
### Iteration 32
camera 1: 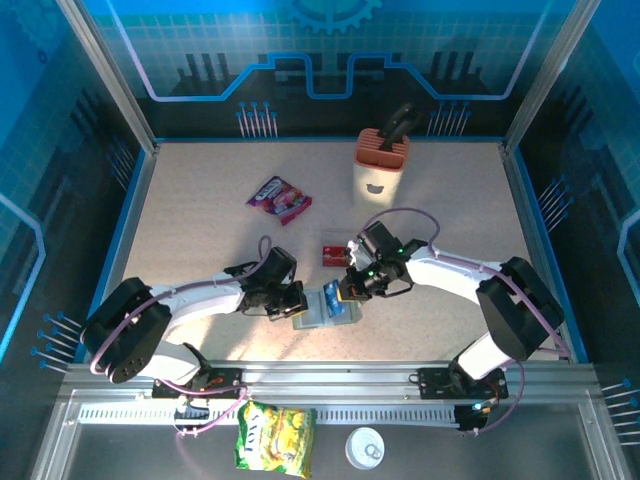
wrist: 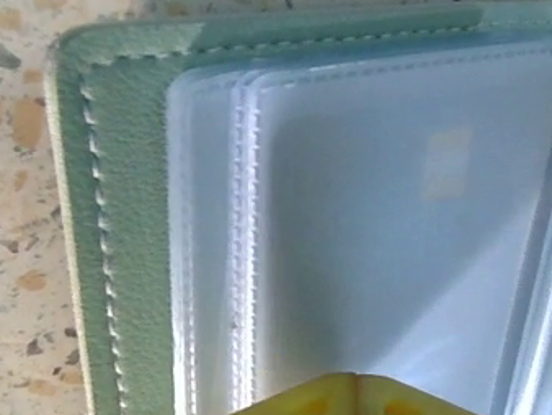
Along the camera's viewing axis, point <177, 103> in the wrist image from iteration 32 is 6.8 centimeters out.
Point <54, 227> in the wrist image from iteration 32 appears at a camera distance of 7.9 centimeters.

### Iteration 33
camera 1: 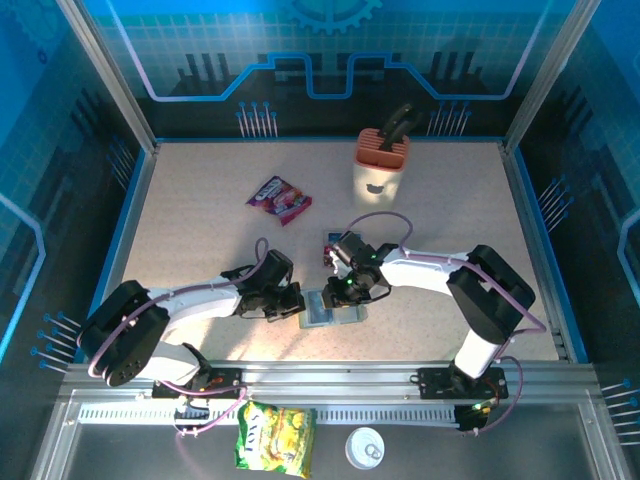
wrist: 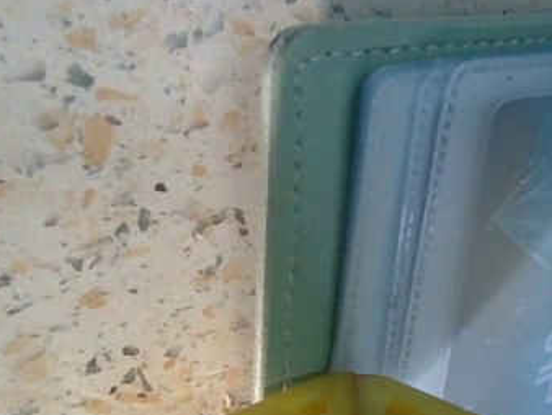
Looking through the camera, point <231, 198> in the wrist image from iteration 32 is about 7.5 centimeters away.
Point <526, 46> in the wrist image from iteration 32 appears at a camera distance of 8.5 centimeters.
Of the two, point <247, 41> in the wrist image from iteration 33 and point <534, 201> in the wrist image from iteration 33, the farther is point <534, 201> in the wrist image from iteration 33.
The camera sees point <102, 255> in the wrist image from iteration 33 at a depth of 7.8 centimeters.
